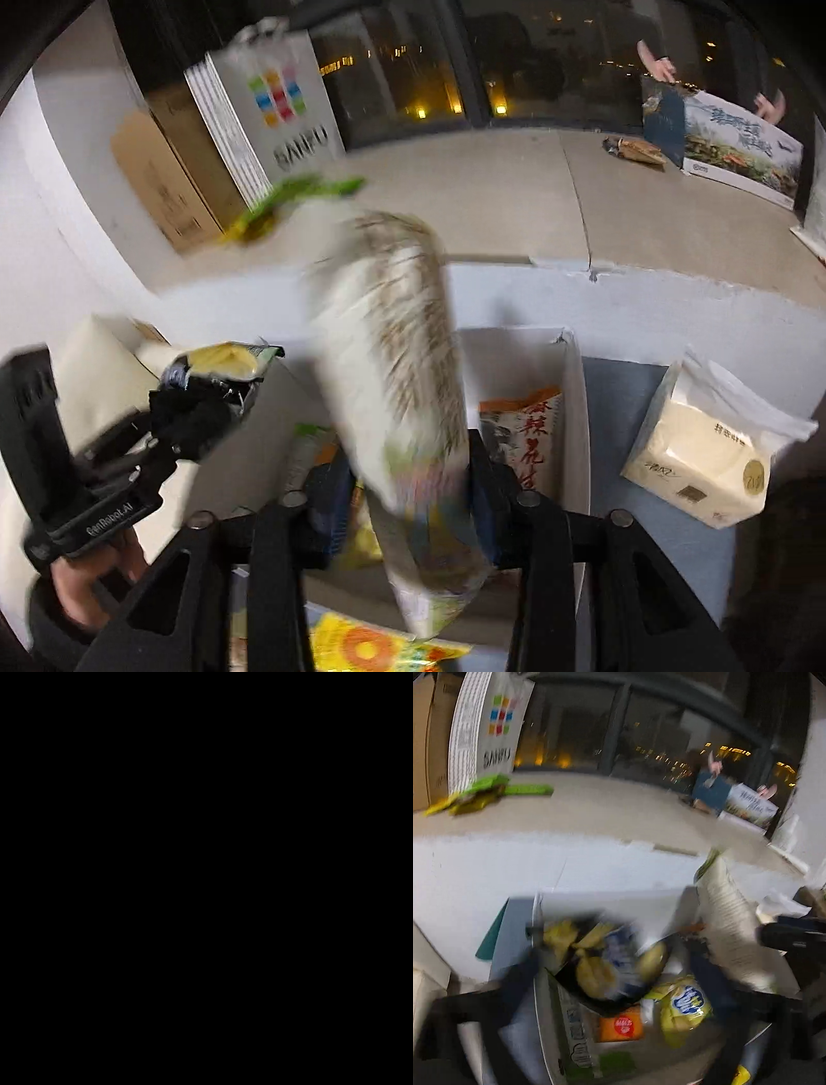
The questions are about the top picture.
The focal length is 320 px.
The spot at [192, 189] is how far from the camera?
0.479 m

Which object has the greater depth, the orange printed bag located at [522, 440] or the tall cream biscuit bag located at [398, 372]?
the orange printed bag

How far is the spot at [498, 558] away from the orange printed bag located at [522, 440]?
0.174 m

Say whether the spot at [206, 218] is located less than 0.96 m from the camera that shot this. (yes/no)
yes

